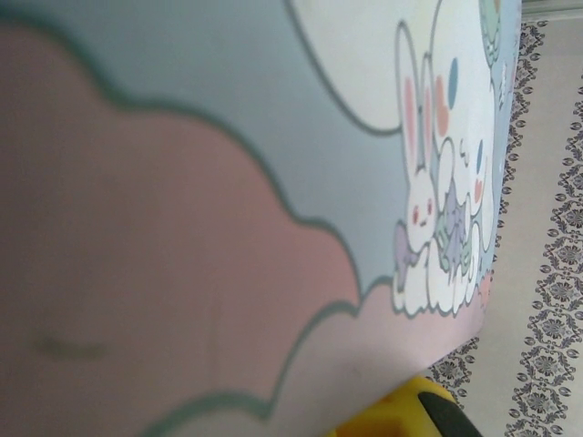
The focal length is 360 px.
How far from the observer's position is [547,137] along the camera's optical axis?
59.4 centimetres

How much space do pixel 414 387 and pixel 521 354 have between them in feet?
2.132

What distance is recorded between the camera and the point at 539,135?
0.601 meters

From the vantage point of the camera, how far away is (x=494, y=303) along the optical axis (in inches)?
23.71

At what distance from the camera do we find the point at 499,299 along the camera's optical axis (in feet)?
1.966

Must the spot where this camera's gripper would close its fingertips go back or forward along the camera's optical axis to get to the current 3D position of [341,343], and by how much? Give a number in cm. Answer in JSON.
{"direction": "back", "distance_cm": 2.9}

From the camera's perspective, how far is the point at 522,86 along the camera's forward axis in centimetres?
62.2

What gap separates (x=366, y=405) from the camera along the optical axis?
0.200 feet

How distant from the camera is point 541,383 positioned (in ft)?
1.830

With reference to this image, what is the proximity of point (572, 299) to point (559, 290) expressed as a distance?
0.019 meters

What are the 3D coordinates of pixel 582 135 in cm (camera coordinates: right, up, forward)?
(48.0, 13.9, 57.2)

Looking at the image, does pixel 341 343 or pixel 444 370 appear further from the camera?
pixel 444 370

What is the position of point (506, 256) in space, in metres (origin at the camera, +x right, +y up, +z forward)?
(0.374, -0.059, 0.603)

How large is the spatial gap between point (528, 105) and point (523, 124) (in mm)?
34

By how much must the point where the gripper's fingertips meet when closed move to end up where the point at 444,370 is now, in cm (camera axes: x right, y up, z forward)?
(28.0, -22.9, 53.1)

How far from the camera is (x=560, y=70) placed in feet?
1.959

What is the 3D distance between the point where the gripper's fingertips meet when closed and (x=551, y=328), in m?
0.642

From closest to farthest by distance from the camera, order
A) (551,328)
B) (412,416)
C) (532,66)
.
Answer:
(412,416) → (551,328) → (532,66)

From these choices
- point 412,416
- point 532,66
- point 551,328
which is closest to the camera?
point 412,416

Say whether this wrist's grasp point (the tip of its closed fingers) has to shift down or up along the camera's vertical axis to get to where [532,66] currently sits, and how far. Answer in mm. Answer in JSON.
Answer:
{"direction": "up", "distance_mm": 306}

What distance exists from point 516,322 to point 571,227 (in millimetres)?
176

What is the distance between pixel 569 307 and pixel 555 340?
0.189 feet

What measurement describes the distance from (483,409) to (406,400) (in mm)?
675

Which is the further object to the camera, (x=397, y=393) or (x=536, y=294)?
(x=536, y=294)

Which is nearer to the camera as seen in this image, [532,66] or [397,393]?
[397,393]

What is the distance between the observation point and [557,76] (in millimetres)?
599

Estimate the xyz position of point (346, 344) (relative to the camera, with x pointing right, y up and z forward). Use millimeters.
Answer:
(11, -23, 66)
